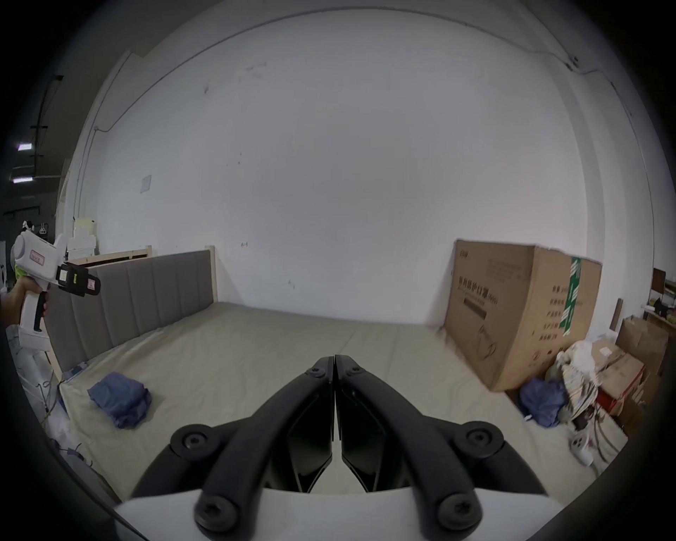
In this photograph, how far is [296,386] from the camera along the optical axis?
0.073 meters

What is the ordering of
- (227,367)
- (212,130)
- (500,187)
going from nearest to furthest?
(227,367), (500,187), (212,130)

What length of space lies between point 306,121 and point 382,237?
859 mm

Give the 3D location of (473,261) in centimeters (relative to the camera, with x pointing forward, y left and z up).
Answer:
(78.6, -62.3, 4.6)

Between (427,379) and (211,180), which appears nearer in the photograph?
(427,379)

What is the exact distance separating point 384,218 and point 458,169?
54.7 centimetres

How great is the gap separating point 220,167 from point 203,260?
65.3 cm

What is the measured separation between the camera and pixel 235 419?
1.252 ft

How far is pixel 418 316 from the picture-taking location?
3.592 feet

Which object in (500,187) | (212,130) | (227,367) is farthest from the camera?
(212,130)

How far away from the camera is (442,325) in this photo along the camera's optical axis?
1.054m

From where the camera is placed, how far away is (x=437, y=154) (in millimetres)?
926

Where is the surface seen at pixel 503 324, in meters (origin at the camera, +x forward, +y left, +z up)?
(0.513, -0.562, -0.182)

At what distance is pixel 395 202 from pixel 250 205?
873 mm

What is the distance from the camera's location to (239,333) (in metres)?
0.846

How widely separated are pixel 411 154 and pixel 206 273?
4.809 ft

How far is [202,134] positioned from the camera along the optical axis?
110.0 cm

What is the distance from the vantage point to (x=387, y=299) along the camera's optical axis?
3.631 ft

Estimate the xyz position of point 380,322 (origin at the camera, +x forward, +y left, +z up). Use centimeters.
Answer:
(109.7, -24.0, -29.1)

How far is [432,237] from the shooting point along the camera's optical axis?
3.333 feet

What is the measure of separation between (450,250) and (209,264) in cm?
151.1

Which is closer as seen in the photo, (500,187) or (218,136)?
(500,187)

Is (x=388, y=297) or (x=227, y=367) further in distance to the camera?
(x=388, y=297)
